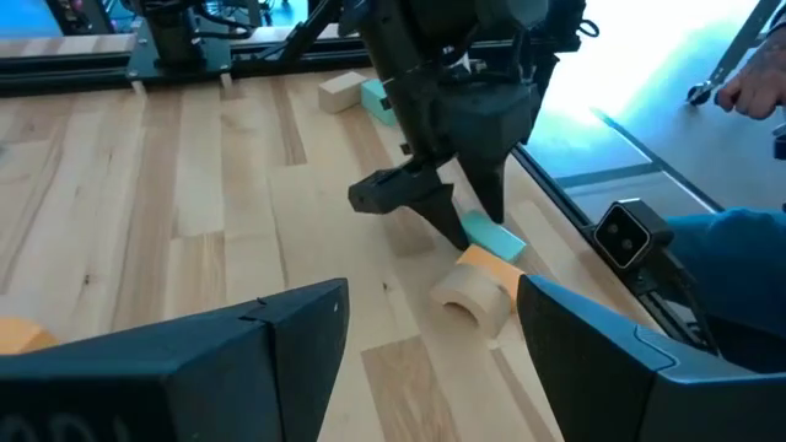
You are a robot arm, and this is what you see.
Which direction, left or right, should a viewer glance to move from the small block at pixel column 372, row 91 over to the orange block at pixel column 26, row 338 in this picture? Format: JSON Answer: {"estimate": "left"}
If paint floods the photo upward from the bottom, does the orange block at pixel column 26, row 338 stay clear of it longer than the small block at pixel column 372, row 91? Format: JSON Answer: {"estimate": "no"}
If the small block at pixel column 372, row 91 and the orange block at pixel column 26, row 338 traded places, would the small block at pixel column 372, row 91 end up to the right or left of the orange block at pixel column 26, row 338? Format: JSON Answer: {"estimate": "left"}
